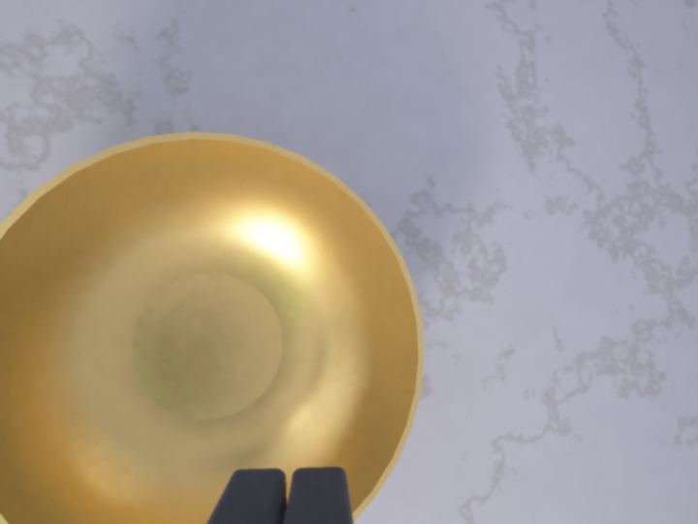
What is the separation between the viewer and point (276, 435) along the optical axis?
25.4 centimetres

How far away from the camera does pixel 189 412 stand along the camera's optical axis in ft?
0.814

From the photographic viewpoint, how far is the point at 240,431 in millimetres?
253

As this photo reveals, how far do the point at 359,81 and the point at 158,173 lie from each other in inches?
5.49

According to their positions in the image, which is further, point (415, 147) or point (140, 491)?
point (415, 147)

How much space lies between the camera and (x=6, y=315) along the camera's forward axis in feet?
0.646

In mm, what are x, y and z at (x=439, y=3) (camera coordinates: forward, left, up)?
(322, -59, 168)

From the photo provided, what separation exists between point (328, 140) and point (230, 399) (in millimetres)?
154

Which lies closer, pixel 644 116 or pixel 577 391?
pixel 577 391

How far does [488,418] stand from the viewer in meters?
0.306

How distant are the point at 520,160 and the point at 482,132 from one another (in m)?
0.033

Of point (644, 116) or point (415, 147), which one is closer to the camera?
point (415, 147)

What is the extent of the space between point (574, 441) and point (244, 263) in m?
0.242

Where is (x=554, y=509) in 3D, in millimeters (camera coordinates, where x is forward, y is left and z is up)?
(314, -130, -157)

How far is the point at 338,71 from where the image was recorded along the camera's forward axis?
0.969ft

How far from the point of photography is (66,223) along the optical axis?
207 millimetres

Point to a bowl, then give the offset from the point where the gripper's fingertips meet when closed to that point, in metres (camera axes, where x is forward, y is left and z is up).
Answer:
(197,333), offset (0.164, 0.067, 0.009)

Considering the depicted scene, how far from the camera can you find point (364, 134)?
29.7cm
